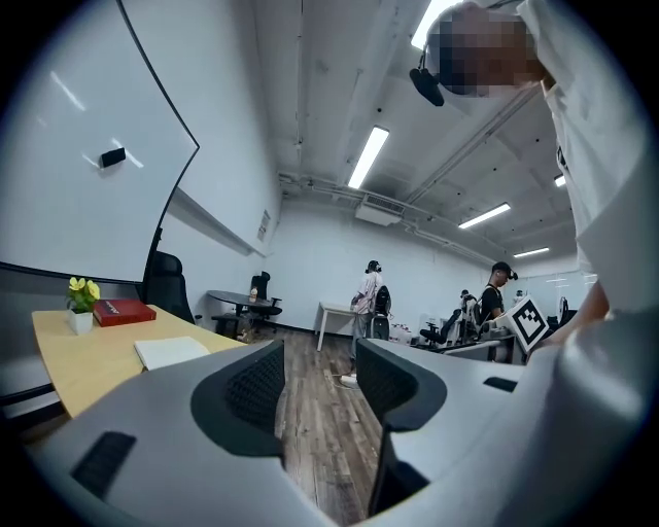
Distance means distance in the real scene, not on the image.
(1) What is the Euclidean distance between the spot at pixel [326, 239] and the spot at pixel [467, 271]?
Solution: ~469 cm
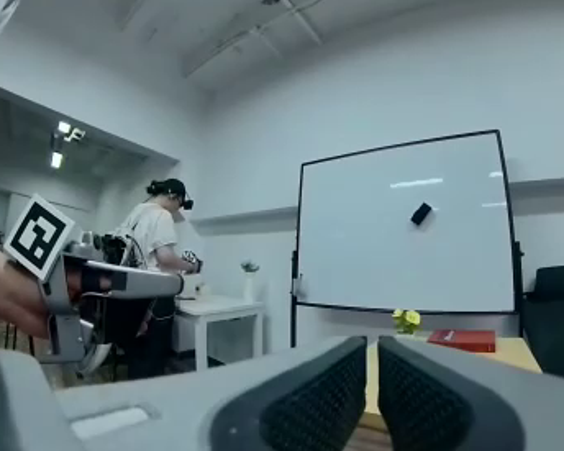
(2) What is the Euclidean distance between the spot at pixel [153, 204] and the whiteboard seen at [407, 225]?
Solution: ~148 cm
